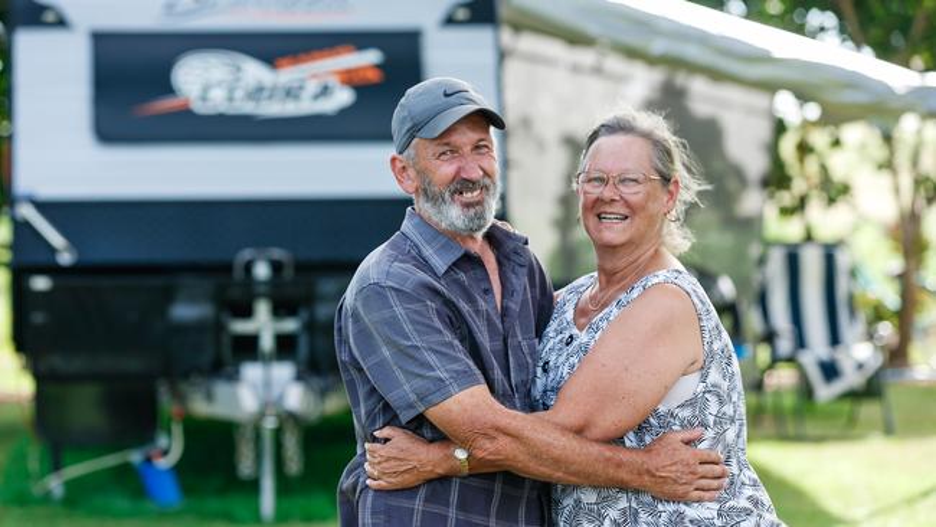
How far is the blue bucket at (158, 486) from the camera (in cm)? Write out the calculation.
Opposite edges: (149, 460), (168, 507)
Actual size ≈ 24.1 cm
Size in pixels = √((168 - 149)² + (507 - 460)²) = 51 px
Focal length ≈ 1550 px
Distance from the camera = focal length · actual size / size in pixels = 1550 · 24.1 / 51 = 732.5 cm
